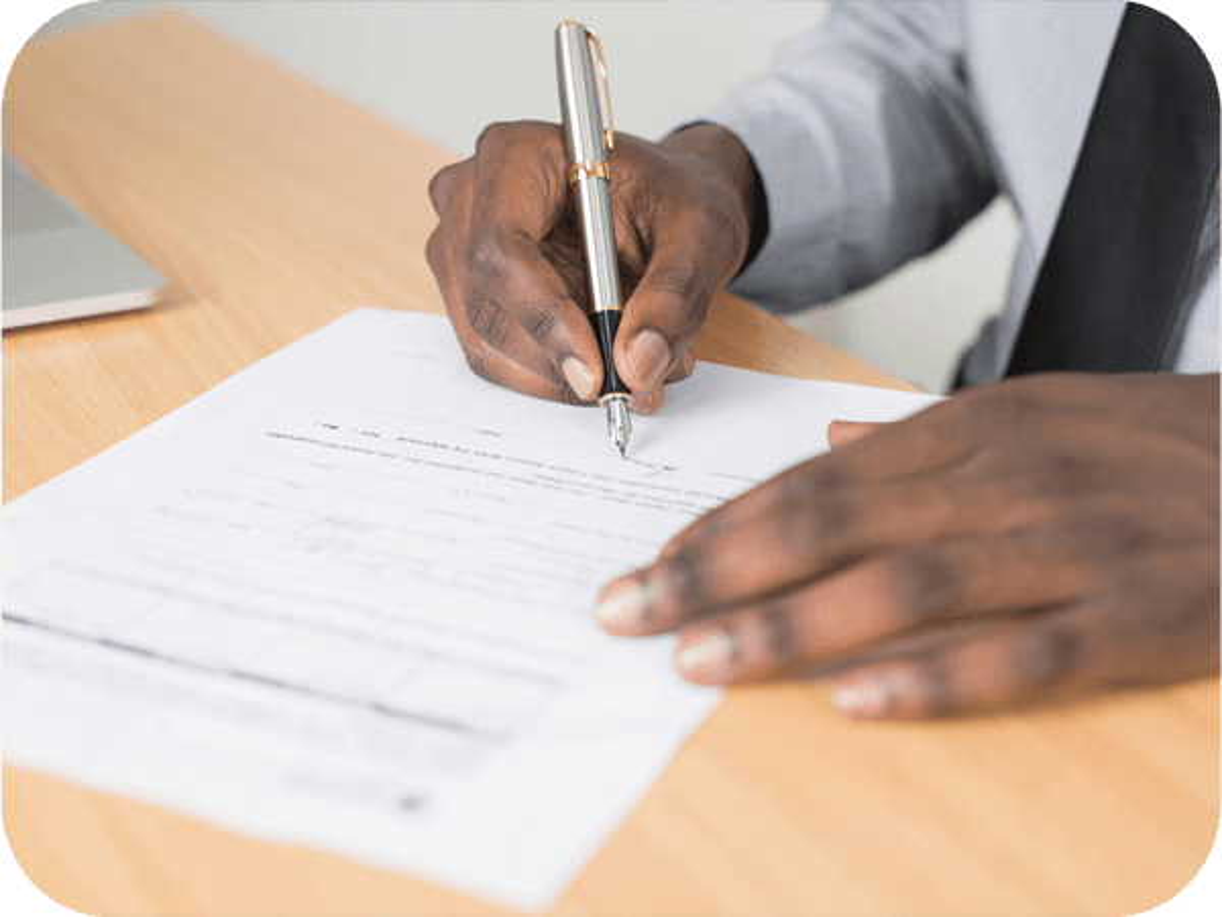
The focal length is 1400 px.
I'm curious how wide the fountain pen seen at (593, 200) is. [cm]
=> 1.0 centimeters
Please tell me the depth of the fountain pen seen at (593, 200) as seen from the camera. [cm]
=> 40.9 centimeters
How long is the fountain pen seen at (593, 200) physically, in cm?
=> 13.0 centimeters
